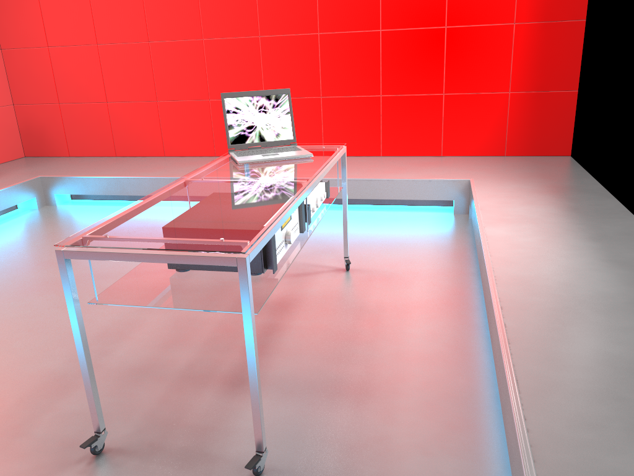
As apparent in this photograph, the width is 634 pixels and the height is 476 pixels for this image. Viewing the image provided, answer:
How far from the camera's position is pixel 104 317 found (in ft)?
8.53

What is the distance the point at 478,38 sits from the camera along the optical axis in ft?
13.7

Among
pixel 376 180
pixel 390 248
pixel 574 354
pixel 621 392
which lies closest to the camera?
pixel 621 392

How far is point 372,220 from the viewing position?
381 cm

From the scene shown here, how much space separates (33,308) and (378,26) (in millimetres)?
3180

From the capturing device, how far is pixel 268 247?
1.74 meters

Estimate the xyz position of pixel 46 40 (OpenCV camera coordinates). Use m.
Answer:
(-2.44, -1.77, 4.94)

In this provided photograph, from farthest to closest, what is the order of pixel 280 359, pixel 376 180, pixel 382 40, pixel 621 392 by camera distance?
pixel 382 40
pixel 376 180
pixel 280 359
pixel 621 392

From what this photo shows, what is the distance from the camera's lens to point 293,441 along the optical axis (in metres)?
1.73

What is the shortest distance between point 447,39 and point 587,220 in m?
2.04

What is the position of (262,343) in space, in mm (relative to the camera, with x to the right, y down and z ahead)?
(-228, 441, 2306)

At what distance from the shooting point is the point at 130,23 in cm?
473

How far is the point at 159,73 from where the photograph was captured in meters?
4.82

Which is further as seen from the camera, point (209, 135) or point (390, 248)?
point (209, 135)

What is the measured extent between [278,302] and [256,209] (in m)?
1.02

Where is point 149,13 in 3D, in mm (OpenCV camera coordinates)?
(-1421, -1904, 4659)

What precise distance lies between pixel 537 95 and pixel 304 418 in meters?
3.42

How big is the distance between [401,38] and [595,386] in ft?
11.2

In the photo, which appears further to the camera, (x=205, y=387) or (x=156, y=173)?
(x=156, y=173)

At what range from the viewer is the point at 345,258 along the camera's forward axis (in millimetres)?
2984

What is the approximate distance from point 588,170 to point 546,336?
2.45m

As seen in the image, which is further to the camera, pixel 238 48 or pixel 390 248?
pixel 238 48

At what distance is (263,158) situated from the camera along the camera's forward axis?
2.41m
